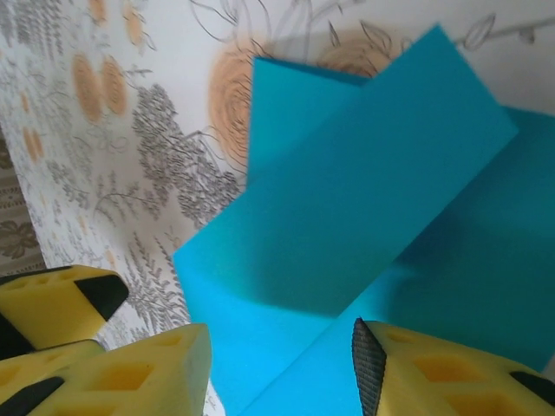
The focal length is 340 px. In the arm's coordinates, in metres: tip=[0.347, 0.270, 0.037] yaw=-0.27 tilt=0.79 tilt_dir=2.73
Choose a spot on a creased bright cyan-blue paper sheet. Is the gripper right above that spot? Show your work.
Creased bright cyan-blue paper sheet: pixel (269, 275)
Going straight down, the gripper lands at: (292, 331)
Gap right in the picture ≈ -0.005 m
Gap up in the picture ≈ 0.016 m
Picture right, in the arm's axes = (cos(yaw), sin(yaw)) = (cos(-0.27), sin(-0.27)) = (0.964, -0.267)
Picture up, in the arm's axes = (-sin(yaw), cos(yaw)) = (0.267, 0.964)
Move = gap right × picture right + gap up × picture up = -0.005 × (0.964, -0.267) + 0.016 × (0.267, 0.964) = (-0.001, 0.017) m
Target = tip + move = (0.347, 0.270) + (-0.001, 0.017) = (0.346, 0.287) m
Length of the move = √((-0.001)² + 0.017²) = 0.017 m
Lined up (within 0.02 m)? 0.017 < 0.02, so yes
